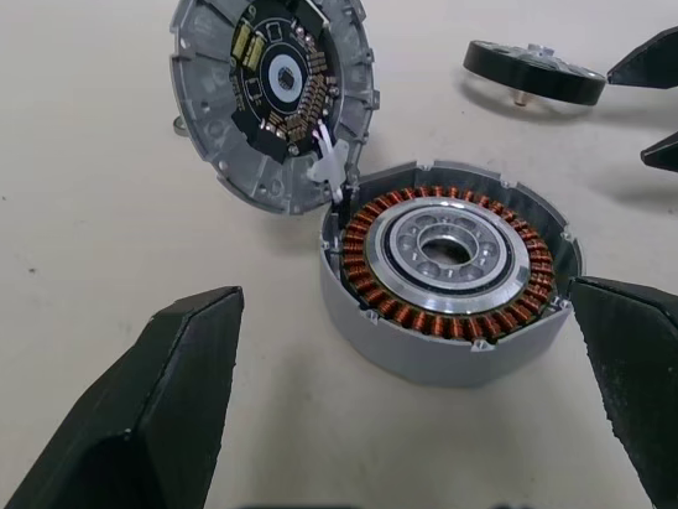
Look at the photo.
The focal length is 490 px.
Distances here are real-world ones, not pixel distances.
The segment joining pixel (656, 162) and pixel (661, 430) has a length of seventeen centimetres.
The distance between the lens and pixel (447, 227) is eighteen centimetres.
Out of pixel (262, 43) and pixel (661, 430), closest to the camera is pixel (661, 430).
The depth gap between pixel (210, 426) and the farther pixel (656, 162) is twelve centimetres.
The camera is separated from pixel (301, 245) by twenty centimetres.
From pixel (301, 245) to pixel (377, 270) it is five centimetres.
